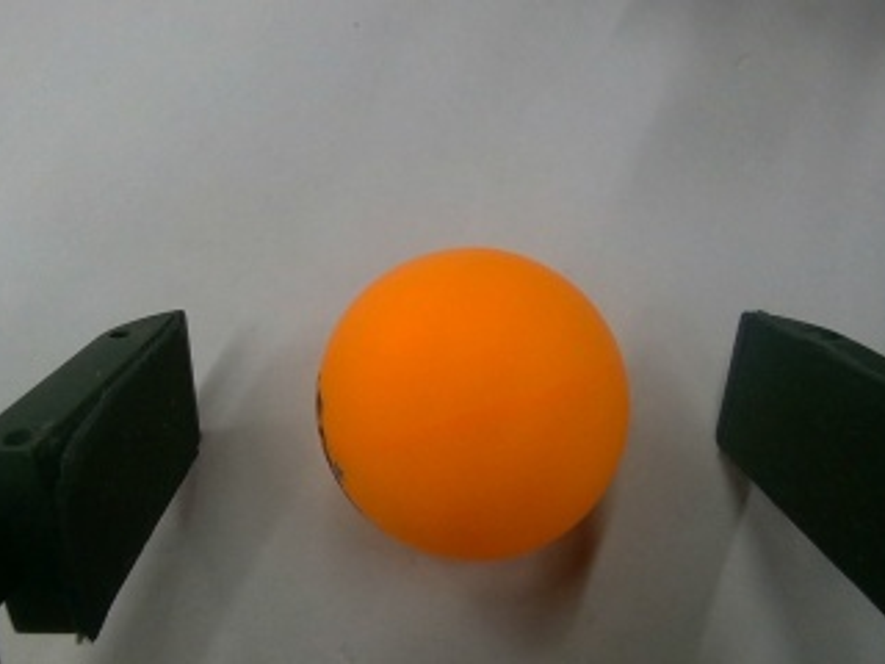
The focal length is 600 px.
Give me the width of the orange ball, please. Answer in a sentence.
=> To grasp the orange ball, the gripper must open about 0.035 m.
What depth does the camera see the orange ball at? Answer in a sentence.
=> In camera coordinates, the orange ball has a depth of 0.063 m.
